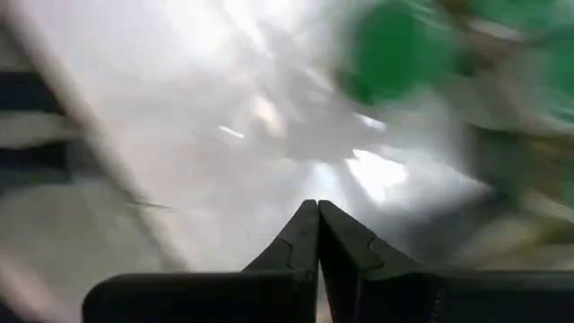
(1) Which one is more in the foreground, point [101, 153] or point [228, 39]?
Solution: Looking at point [101, 153] and point [228, 39], the camera sits closer to point [228, 39].
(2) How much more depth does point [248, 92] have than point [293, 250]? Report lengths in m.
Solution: The difference in camera distance, point [248, 92] minus point [293, 250], is 0.167 meters.
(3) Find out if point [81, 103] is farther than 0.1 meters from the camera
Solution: Yep
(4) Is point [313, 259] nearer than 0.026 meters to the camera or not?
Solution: Nope
